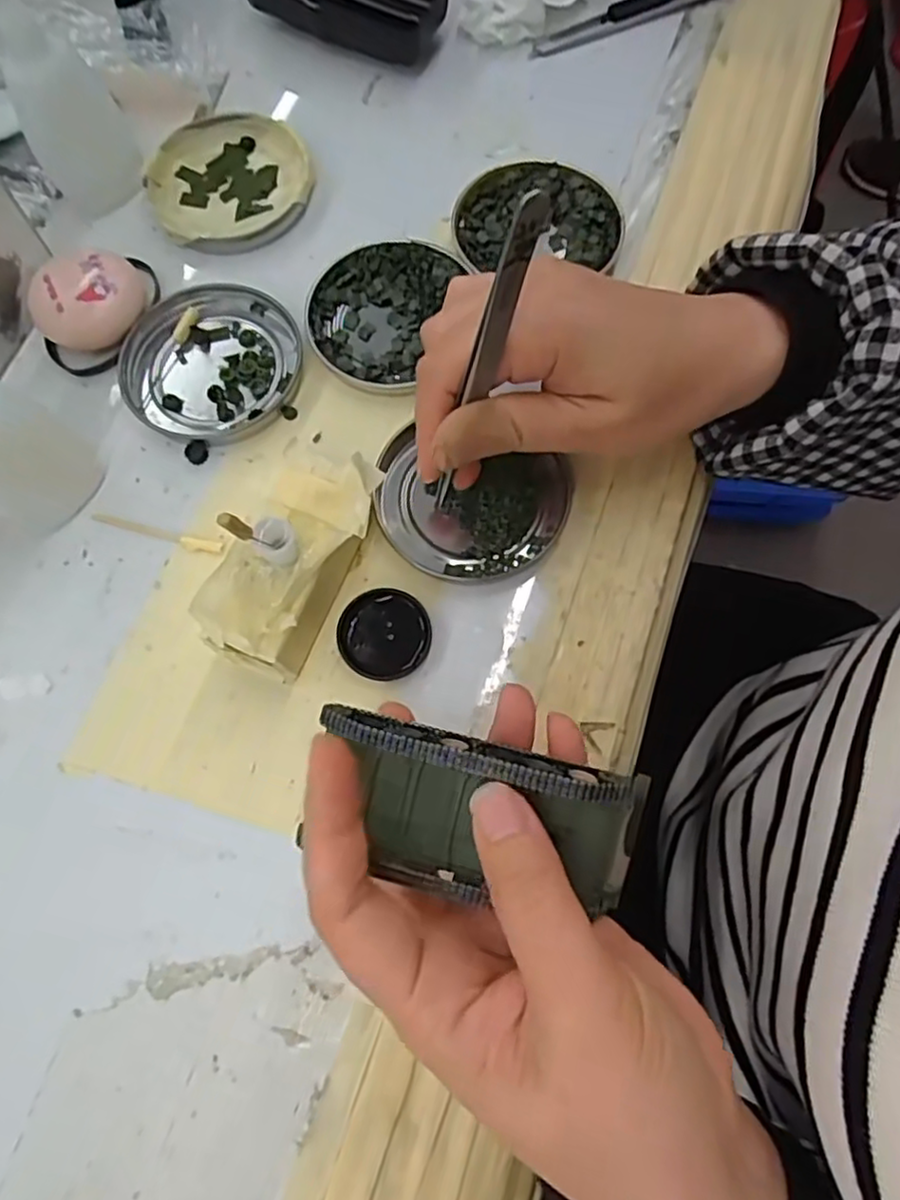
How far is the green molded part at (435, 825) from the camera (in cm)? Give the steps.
Endpoints: (319, 725), (645, 803)
True size ≈ 9.8 cm
Size in pixels = √((645 − 319)² + (803 − 725)²) = 335 px
Focal length ≈ 680 px
Depth = focal length × true size ÷ size in pixels = 680 × 9.8 ÷ 335 = 19.9 cm
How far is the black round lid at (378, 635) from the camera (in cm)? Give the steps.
Endpoints: (335, 634), (432, 634)
True size ≈ 3.8 cm
Size in pixels = 432 − 335 = 97 px
Depth = focal length × true size ÷ size in pixels = 680 × 3.8 ÷ 97 = 26.6 cm
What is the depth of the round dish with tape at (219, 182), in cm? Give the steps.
Endpoints: (144, 182), (314, 182)
True size ≈ 8.4 cm
Size in pixels = 314 − 144 = 170 px
Depth = focal length × true size ÷ size in pixels = 680 × 8.4 ÷ 170 = 33.6 cm
